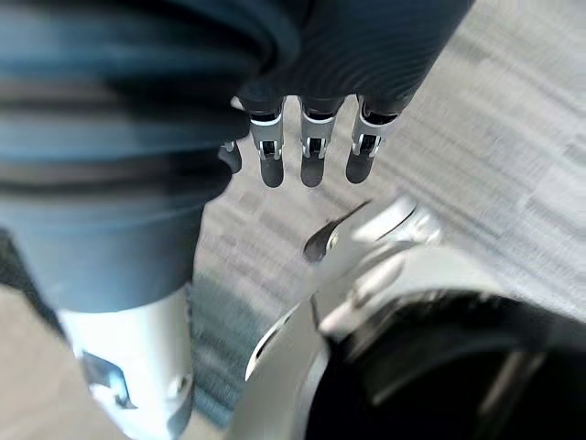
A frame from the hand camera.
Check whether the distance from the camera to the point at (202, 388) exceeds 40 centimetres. yes
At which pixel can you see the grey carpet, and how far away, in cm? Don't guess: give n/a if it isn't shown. (512, 137), 55.7 centimetres
